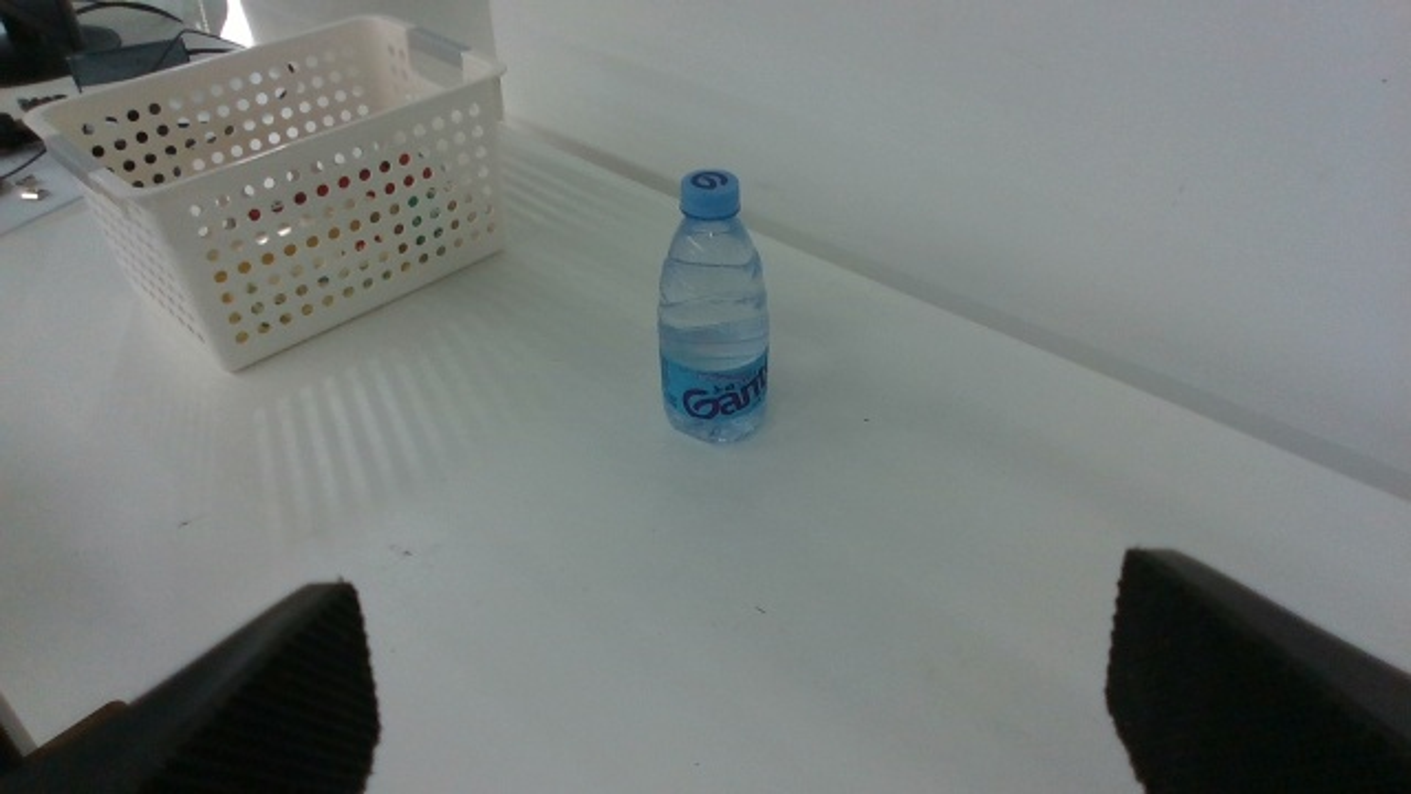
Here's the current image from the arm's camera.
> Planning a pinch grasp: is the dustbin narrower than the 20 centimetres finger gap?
no
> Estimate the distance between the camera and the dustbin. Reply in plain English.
About 61.6 centimetres from the camera.
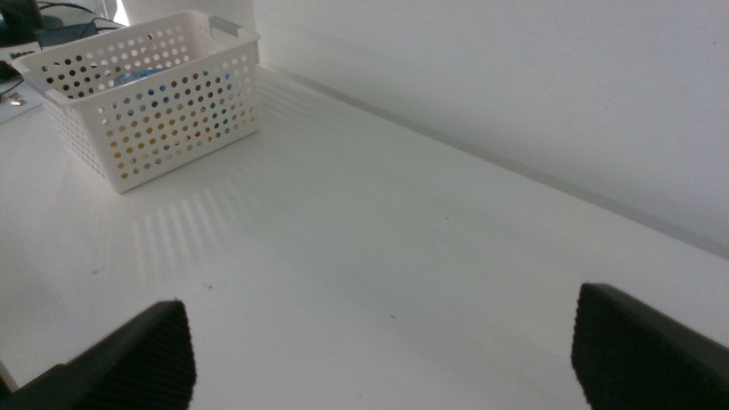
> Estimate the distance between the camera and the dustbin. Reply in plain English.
About 63.7 centimetres from the camera.
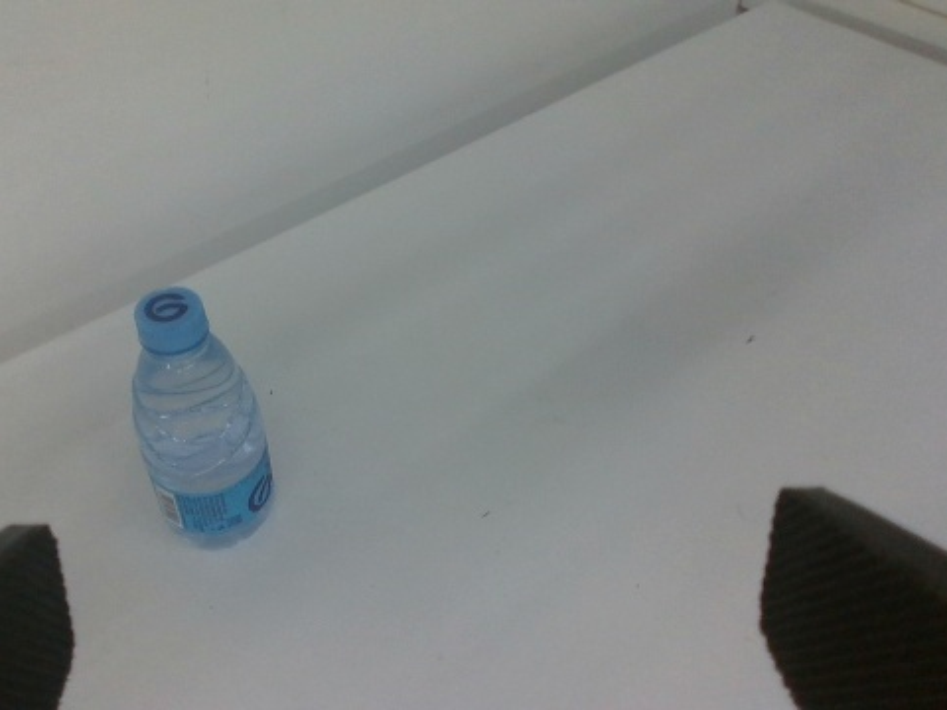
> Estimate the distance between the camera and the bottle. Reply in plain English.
About 42.8 centimetres from the camera.
